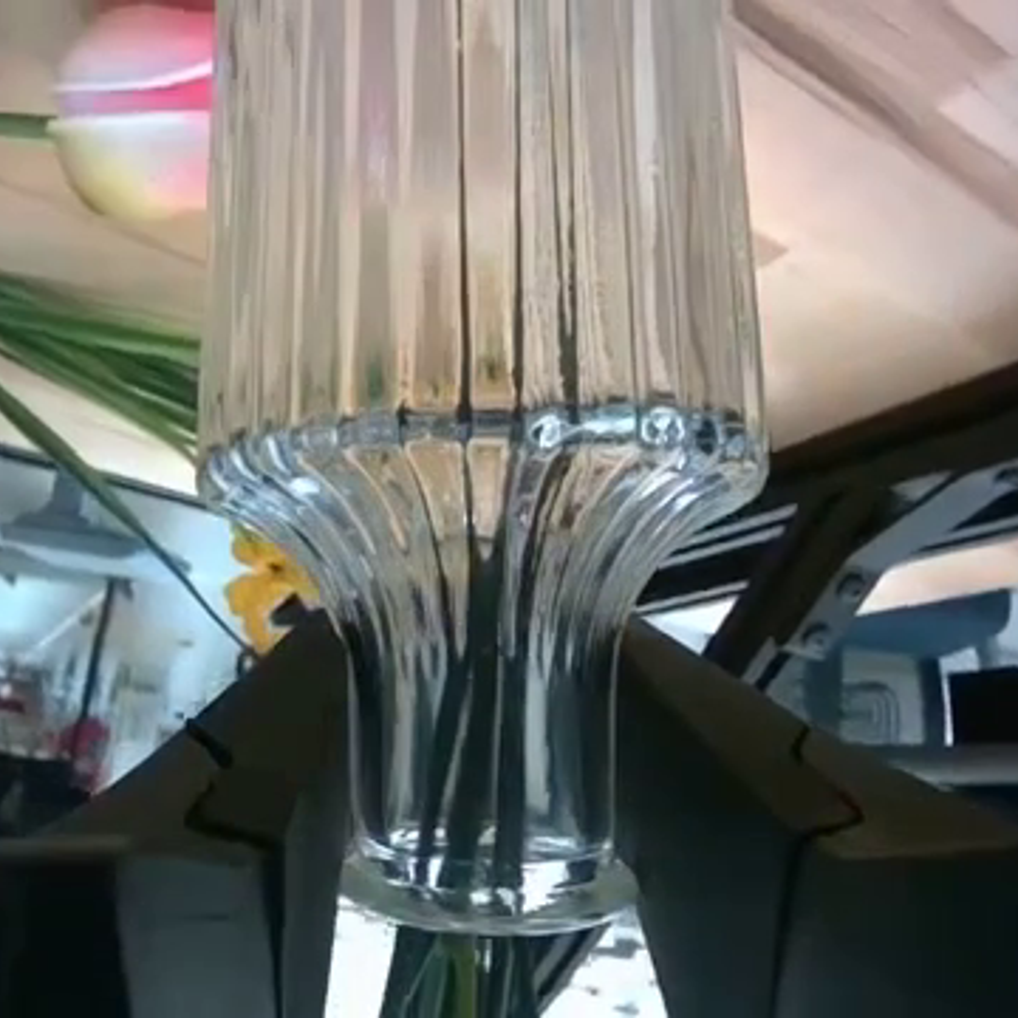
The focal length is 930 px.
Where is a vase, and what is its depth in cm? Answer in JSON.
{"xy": [482, 357], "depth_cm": 8.6}
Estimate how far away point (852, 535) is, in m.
0.278
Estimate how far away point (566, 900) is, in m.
0.087
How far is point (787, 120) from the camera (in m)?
0.175
